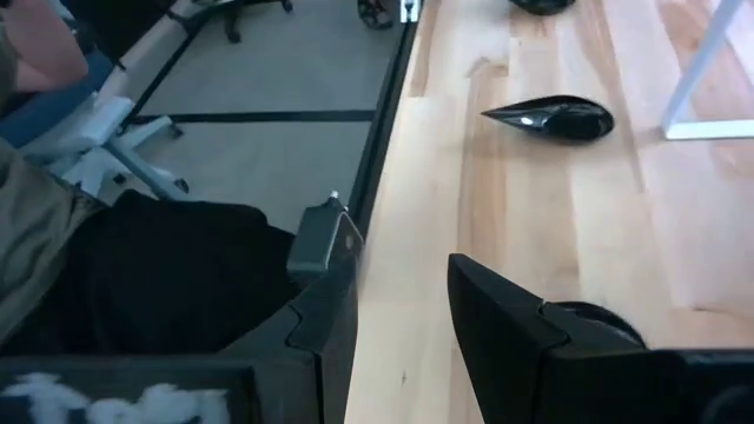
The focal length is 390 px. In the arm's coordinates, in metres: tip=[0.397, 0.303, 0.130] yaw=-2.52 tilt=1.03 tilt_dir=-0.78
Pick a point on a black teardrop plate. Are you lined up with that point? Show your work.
Black teardrop plate: at (595, 311)
Where the gripper would land, going straight down: (459, 381)
Error right in the image ≈ 0.078 m
Error up in the image ≈ 0.032 m
Image right, in the arm's axes = (cos(yaw), sin(yaw)) = (cos(-2.52), sin(-2.52)) = (-0.813, -0.582)
Image up, in the arm's axes = (-sin(yaw), cos(yaw)) = (0.582, -0.813)
Move = error right × image right + error up × image up = 0.078 × (-0.813, -0.582) + 0.032 × (0.582, -0.813) = (-0.045, -0.071) m
New position = tip + move = (0.397, 0.303) + (-0.045, -0.071) = (0.352, 0.232) m
Distance to move = √((-0.045)² + (-0.071)²) = 0.084 m
Lined up (within 0.02 m)? 0.084 ≥ 0.02, so no
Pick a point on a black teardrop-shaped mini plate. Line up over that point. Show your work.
Black teardrop-shaped mini plate: at (567, 118)
Where the gripper would land, going straight down: (459, 381)
Error right in the image ≈ 0.104 m
Error up in the image ≈ 0.176 m
Image right, in the arm's axes = (cos(yaw), sin(yaw)) = (cos(-2.52), sin(-2.52)) = (-0.813, -0.582)
Image up, in the arm's axes = (-sin(yaw), cos(yaw)) = (0.582, -0.813)
Move = error right × image right + error up × image up = 0.104 × (-0.813, -0.582) + 0.176 × (0.582, -0.813) = (0.018, -0.204) m
New position = tip + move = (0.397, 0.303) + (0.018, -0.204) = (0.415, 0.099) m
Distance to move = √(0.018² + (-0.204)²) = 0.205 m
Lined up before moving (within 0.02 m)? 0.205 ≥ 0.02, so no
